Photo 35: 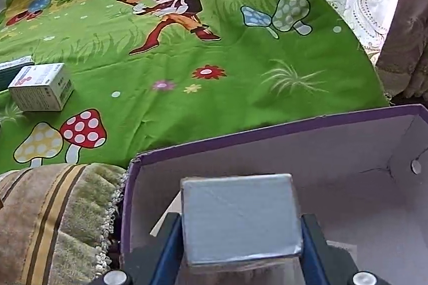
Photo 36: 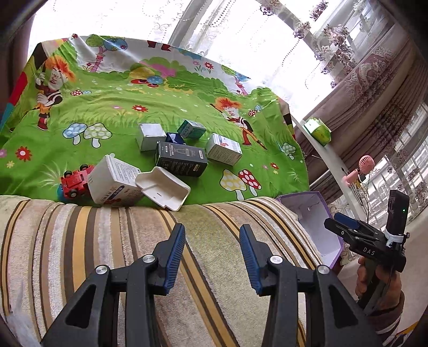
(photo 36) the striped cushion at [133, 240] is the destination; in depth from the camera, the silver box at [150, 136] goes closer
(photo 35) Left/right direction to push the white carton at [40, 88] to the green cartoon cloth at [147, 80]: right.
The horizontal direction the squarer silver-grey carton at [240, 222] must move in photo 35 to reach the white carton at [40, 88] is left.
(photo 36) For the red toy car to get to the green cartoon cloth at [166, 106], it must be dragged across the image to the right.
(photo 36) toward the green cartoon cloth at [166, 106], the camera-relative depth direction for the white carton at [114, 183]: farther
